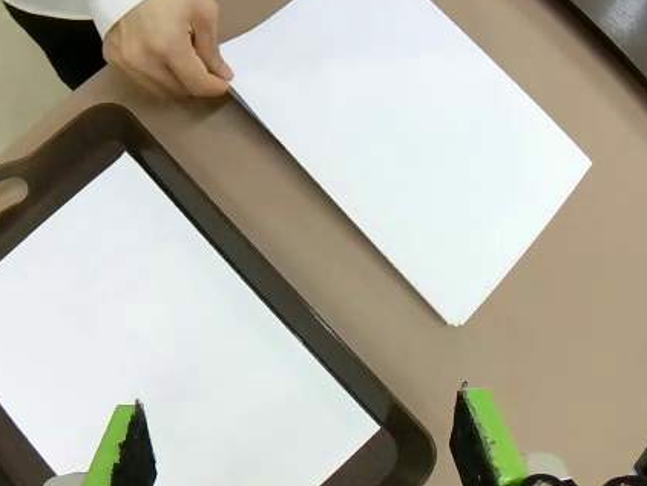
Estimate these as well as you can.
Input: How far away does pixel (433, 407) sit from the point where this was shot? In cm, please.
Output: 42.2 centimeters
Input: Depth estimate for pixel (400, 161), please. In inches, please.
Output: 18.2 inches
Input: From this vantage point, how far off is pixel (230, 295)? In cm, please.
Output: 41.6 centimeters
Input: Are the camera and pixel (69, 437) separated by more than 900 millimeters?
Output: no
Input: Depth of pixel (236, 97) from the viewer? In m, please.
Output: 0.452 meters
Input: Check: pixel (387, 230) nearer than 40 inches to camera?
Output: yes
